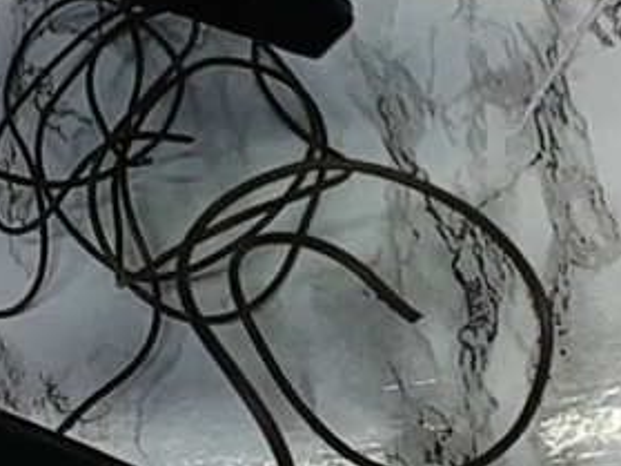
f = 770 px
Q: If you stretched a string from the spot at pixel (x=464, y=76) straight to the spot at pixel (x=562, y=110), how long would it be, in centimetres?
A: Approx. 2.5cm
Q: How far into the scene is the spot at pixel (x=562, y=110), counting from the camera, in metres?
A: Approx. 0.169m
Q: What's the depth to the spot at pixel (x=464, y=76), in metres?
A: Approx. 0.177m
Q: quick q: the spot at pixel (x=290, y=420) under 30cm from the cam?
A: Yes
